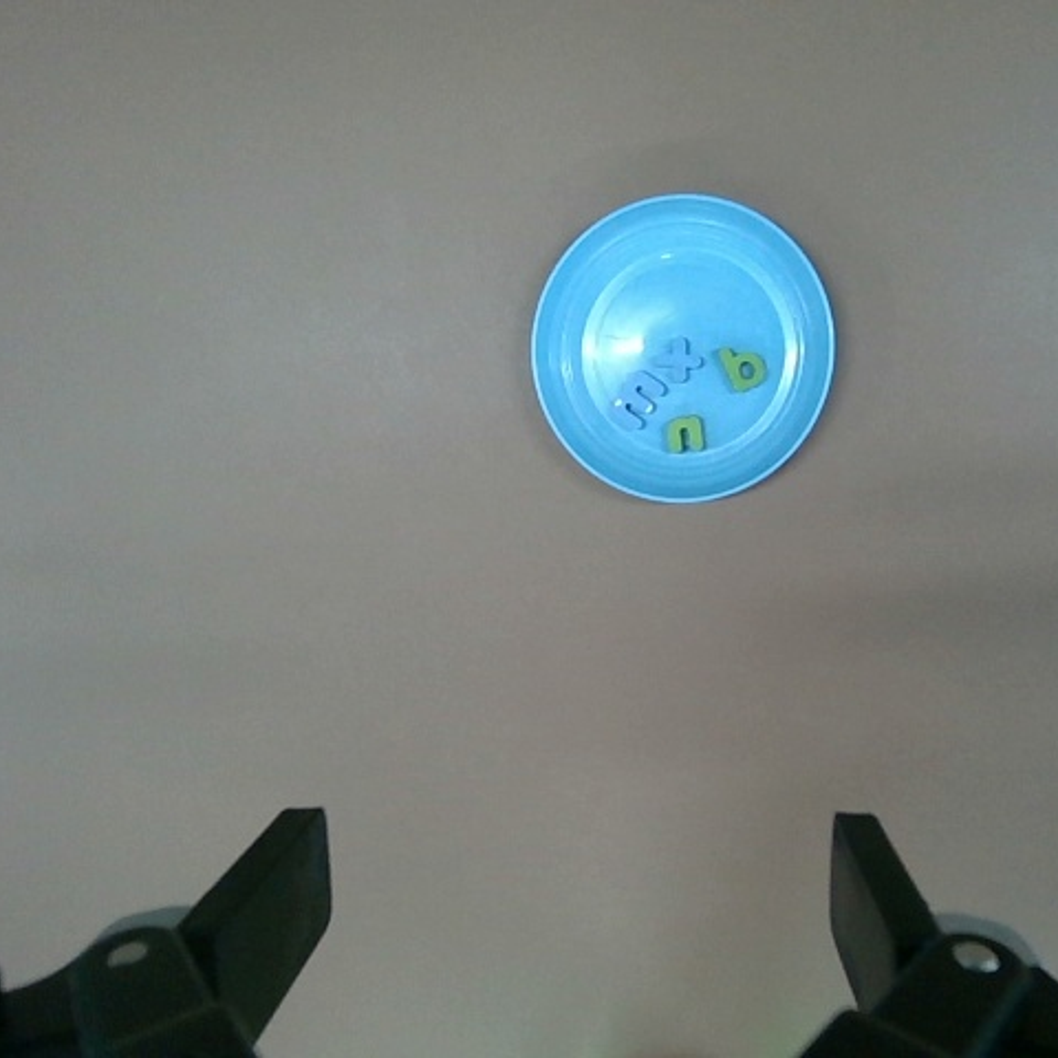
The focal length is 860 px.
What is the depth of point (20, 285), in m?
0.620
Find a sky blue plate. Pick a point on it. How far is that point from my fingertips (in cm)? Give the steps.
Where the fingertips would meet: pixel (579, 861), depth: about 16.4 cm
Sky blue plate: pixel (585, 419), depth: about 58.6 cm
Forward = object depth - fingertip depth = 58.6 - 16.4 = 42.2 cm
Right of the fingertips: about -2.2 cm
Down from the fingertips: about -14.3 cm
Distance = sqrt(forward^2 + right^2 + down^2) = sqrt(42.2^2 + (-2.2)^2 + (-14.3)^2) = 44.6 cm
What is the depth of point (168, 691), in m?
0.664
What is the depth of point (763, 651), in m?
0.616
